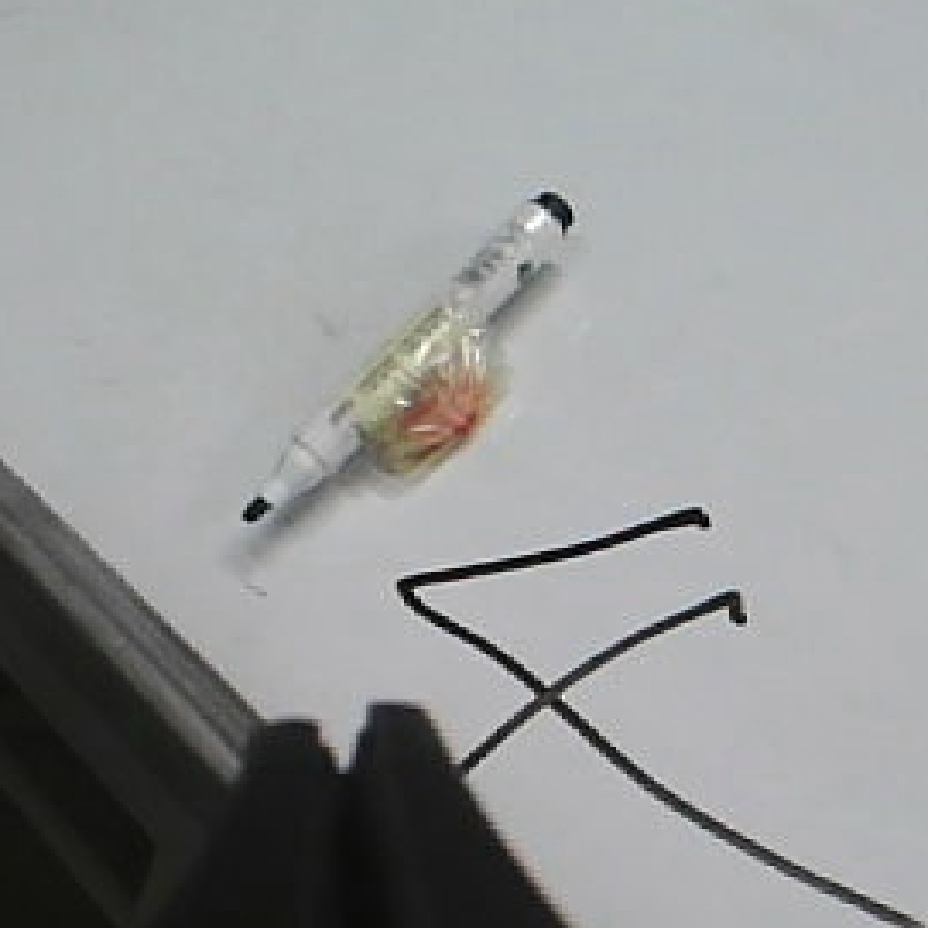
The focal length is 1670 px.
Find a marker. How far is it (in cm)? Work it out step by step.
Position in the image: (436, 350)
Edge pixels: (386, 342), (471, 427)
Size in the image = √((471 − 386)² + (427 − 342)²) = 120 px
True size ≈ 3.5 cm
Depth = focal length × true size / size in the image = 1670 × 3.5 / 120 = 48.7 cm
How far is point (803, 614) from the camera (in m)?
0.412
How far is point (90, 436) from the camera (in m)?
0.518
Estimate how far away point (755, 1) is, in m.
0.533
